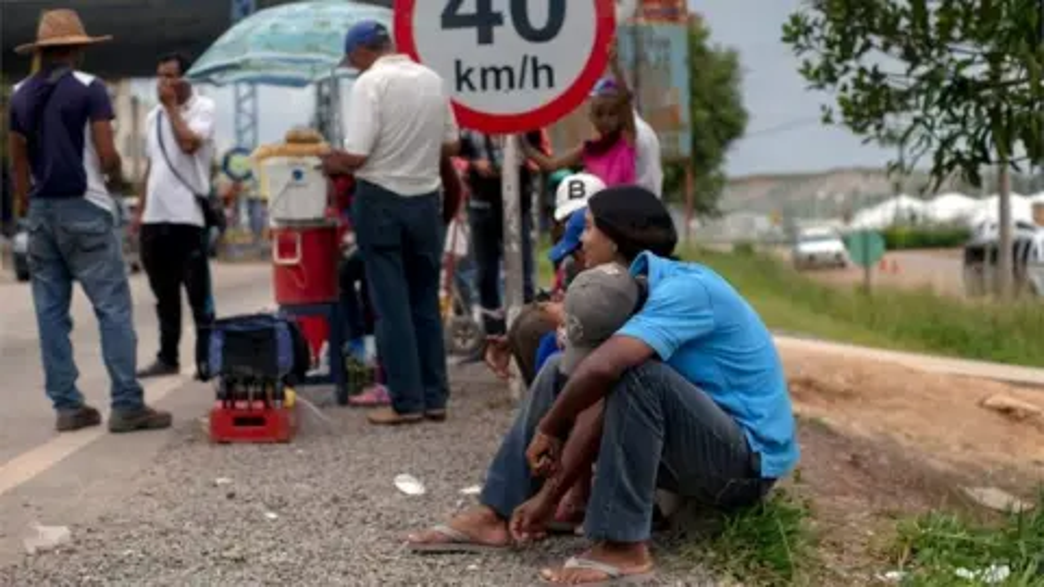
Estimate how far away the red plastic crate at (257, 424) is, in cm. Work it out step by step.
Opposite edges: (208, 421), (295, 421)
Actual span ≈ 38.0 cm
Span in pixels = 295 - 208 = 87 px
Focal length ≈ 1680 px
Depth = focal length * actual span / span in pixels = 1680 * 38.0 / 87 = 733.8 cm
